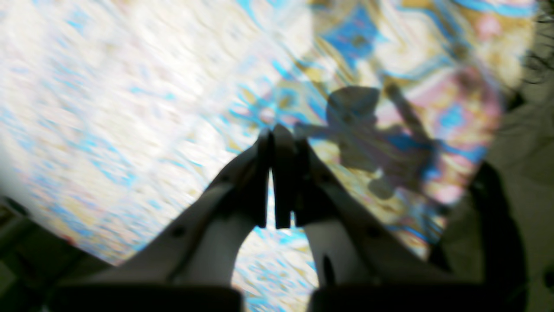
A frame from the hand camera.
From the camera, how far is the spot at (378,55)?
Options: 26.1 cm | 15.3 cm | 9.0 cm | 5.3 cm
15.3 cm
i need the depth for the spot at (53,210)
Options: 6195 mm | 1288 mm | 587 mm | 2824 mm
587 mm
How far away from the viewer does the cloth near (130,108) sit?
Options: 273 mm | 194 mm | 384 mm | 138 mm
273 mm
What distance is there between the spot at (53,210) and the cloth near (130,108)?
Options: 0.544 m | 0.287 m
0.544 m
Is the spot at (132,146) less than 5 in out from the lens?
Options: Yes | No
No
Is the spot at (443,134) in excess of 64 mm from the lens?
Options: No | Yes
Yes
